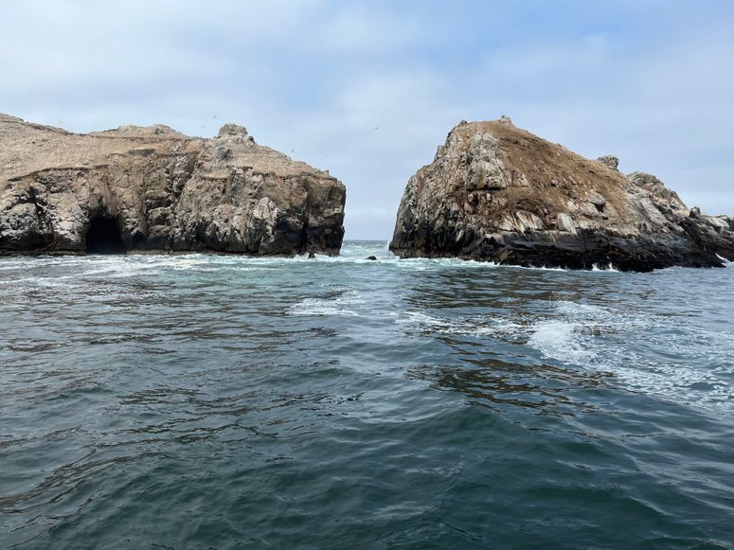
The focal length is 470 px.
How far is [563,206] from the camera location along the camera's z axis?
52553mm

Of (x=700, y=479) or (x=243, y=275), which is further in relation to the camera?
(x=243, y=275)

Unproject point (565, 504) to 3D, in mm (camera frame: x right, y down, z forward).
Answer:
(2249, 2590, 5326)

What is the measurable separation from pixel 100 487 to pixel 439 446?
4420 mm

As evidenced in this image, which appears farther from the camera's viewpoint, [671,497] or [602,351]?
[602,351]

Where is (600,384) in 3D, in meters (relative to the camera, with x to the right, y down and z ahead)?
(4.80, 2.25, 9.65)

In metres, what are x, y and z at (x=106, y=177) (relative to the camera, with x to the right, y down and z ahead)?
(-33.30, -12.48, 60.67)

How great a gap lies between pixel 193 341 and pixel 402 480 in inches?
355

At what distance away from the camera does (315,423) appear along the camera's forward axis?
7.71 meters

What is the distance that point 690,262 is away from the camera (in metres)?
50.9

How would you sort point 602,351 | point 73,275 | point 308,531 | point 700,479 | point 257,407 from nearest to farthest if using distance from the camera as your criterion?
point 308,531, point 700,479, point 257,407, point 602,351, point 73,275

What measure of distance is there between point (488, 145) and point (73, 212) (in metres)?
50.7

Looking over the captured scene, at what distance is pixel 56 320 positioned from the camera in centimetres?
1588

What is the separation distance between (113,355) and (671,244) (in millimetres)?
57338

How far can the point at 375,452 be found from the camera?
22.0ft

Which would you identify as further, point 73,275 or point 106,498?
point 73,275

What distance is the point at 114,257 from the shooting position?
5110 cm

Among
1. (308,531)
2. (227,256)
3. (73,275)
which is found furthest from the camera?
(227,256)

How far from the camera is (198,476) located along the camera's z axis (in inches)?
232

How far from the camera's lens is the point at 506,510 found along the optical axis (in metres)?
5.21

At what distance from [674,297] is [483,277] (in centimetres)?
1173

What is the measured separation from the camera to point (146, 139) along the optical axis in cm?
7053

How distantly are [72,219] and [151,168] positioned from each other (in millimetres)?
13850
